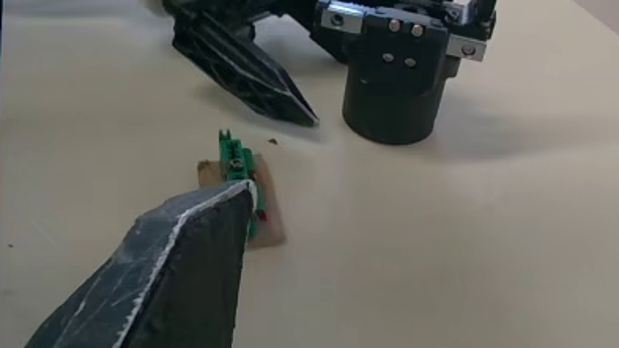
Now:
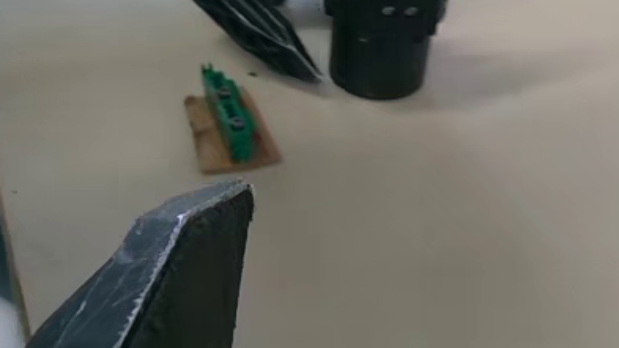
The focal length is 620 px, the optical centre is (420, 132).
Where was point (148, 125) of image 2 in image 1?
[157, 186]
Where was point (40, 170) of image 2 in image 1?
[39, 224]
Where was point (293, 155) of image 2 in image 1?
[299, 237]
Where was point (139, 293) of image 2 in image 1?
on the gripper
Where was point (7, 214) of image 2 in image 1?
out of view
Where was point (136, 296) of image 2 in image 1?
on the gripper
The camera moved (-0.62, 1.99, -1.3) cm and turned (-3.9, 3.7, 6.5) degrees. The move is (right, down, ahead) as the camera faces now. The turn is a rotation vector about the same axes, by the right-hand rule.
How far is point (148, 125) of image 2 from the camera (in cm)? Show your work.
In image 1: (157, 186)
Lens distortion: small
Corrected for the turn = (157, 186) rotated by (3.9, -3.7, -6.5) degrees = (116, 177)
Parallax in y = 177 - 125 = 52 px
Pixels from centre = 177 - 132 = 45 px
Depth = (focal length * move down - pixels from centre * move ahead) / parallax = (620 * 1.99 - 45 * (-1.3)) / 52 = (1233.8 - (-58.5)) / 52 = 1292.3 / 52 = 24.9 cm
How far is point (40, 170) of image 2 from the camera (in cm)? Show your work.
In image 1: (39, 224)
Lens distortion: small
Corrected for the turn = (39, 224) rotated by (3.9, -3.7, -6.5) degrees = (-3, 230)
Parallax in y = 230 - 170 = 60 px
Pixels from centre = 230 - 132 = 98 px
Depth = (focal length * move down - pixels from centre * move ahead) / parallax = (620 * 1.99 - 98 * (-1.3)) / 60 = (1233.8 - (-127.4)) / 60 = 1361.2 / 60 = 22.7 cm
